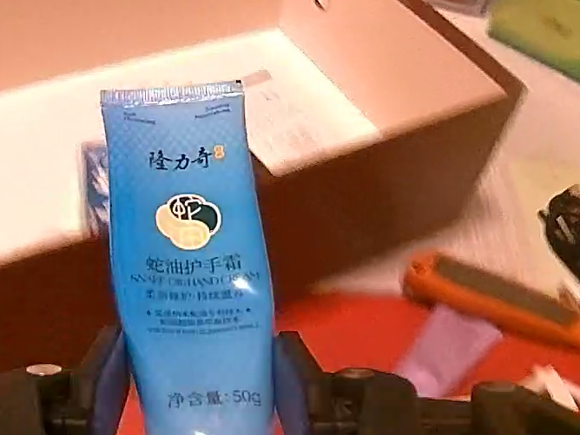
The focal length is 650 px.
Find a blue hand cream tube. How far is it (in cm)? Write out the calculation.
Position in the image: (189, 244)
Endpoints: (117, 310), (271, 297)
Size in pixels = √((271 − 117)² + (310 − 297)²) = 155 px
Physical size ≈ 3.7 cm
Depth = focal length × physical size ÷ size in pixels = 650 × 3.7 ÷ 155 = 15.5 cm
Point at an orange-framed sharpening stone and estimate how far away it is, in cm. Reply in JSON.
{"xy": [497, 296], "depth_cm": 36.1}
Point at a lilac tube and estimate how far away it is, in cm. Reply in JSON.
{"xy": [445, 357], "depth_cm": 33.0}
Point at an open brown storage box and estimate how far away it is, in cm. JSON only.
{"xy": [393, 192], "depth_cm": 34.1}
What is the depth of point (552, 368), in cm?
31.9
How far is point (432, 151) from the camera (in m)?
0.33
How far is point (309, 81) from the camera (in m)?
0.52
